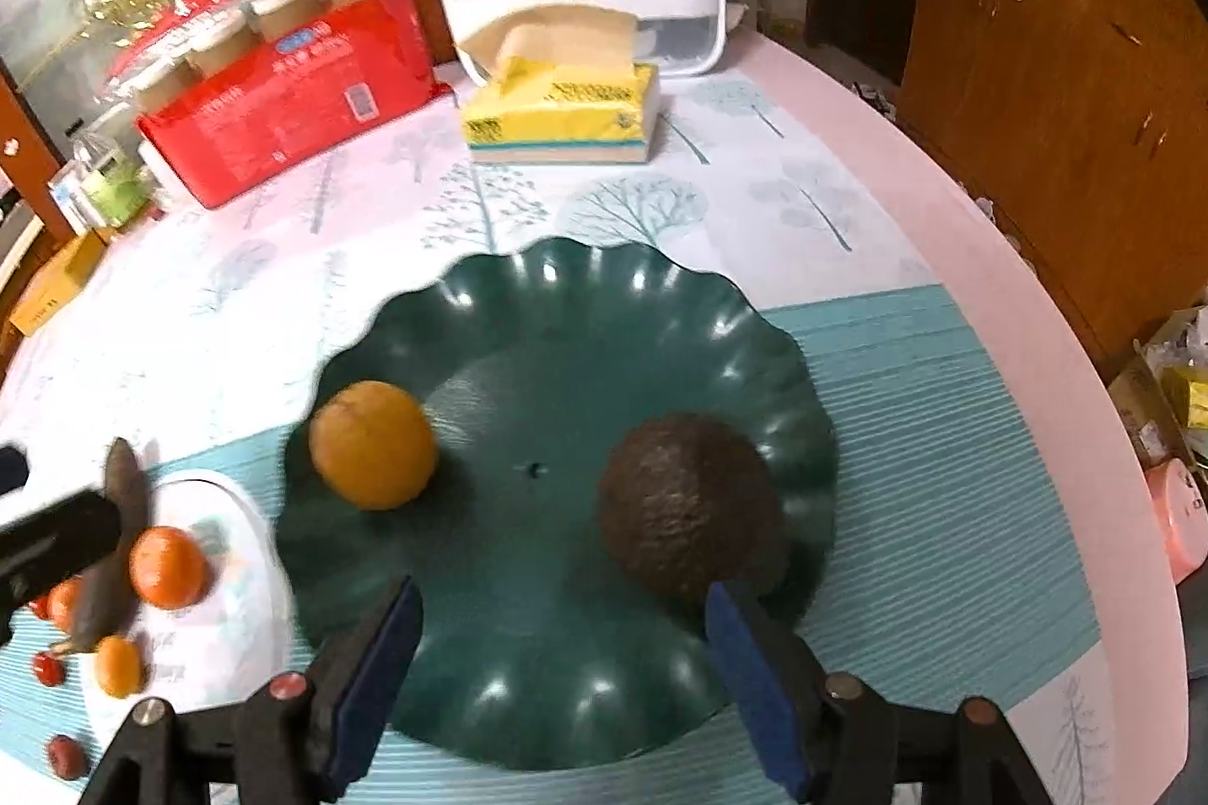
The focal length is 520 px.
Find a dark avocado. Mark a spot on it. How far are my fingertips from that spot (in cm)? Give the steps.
Where the fingertips would meet: pixel (568, 588), depth ≈ 12.9 cm
Dark avocado: pixel (689, 506), depth ≈ 15.0 cm
Forward = object depth - fingertip depth = 15.0 - 12.9 = 2.1 cm
Right of the fingertips ≈ 3.6 cm
Down from the fingertips ≈ -1.9 cm
Straight-line distance = sqrt(forward^2 + right^2 + down^2) = sqrt(2.1^2 + 3.6^2 + (-1.9)^2) = 4.6 cm
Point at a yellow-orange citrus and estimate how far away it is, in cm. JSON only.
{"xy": [372, 445], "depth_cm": 18.5}
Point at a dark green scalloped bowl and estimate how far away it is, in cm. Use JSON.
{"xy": [562, 262], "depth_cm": 24.9}
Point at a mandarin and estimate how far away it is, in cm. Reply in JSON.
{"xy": [169, 566], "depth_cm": 19.5}
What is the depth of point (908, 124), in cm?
137.1
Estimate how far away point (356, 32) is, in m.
0.32
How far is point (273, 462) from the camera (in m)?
0.25
